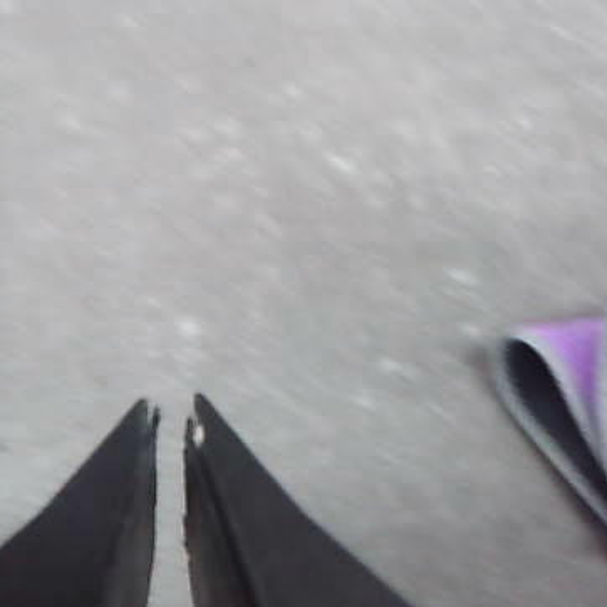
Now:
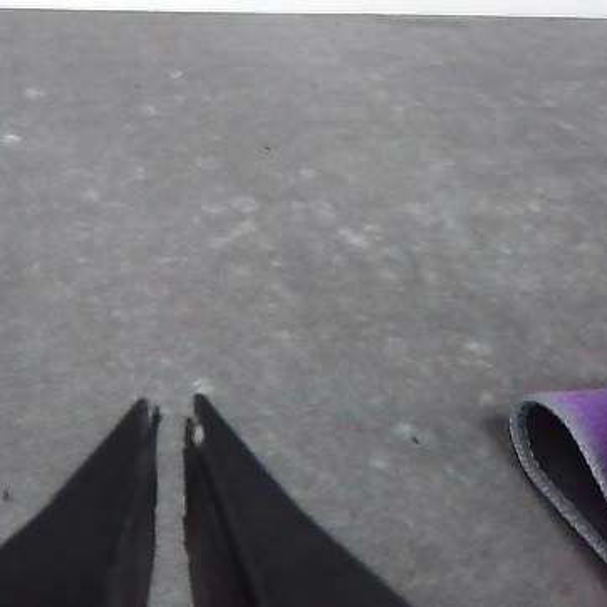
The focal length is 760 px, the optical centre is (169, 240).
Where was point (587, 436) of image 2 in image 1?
[569, 374]
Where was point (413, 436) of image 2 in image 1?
[398, 372]
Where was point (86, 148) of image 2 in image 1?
[64, 68]
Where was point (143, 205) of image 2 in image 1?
[125, 131]
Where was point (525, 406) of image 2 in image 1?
[510, 343]
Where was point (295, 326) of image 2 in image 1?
[282, 259]
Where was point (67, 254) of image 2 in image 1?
[49, 187]
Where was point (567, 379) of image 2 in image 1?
[552, 309]
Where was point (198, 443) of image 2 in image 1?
on the gripper
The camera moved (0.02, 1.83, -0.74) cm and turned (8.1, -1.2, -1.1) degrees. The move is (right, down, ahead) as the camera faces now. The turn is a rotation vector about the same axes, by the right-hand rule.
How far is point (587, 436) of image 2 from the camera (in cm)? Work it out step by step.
Same point in image 1: (569, 374)
Lens distortion: small
Without the rotation = (569, 374) rotated by (-8.1, 1.2, 1.1) degrees = (601, 499)
Parallax in y = 499 - 436 = 63 px
Pixels from centre = 499 - 240 = 259 px
Depth = (focal length * move down - pixels from centre * move ahead) / parallax = (760 * 1.83 - 259 * (-0.74)) / 63 = (1390.8 - (-191.66)) / 63 = 1582.46 / 63 = 25.1 cm
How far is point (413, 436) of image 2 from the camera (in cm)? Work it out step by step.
Same point in image 1: (398, 372)
Lens distortion: small
Without the rotation = (398, 372) rotated by (-8.1, 1.2, 1.1) degrees = (420, 492)
Parallax in y = 492 - 436 = 56 px
Pixels from centre = 492 - 240 = 252 px
Depth = (focal length * move down - pixels from centre * move ahead) / parallax = (760 * 1.83 - 252 * (-0.74)) / 56 = (1390.8 - (-186.48)) / 56 = 1577.28 / 56 = 28.2 cm
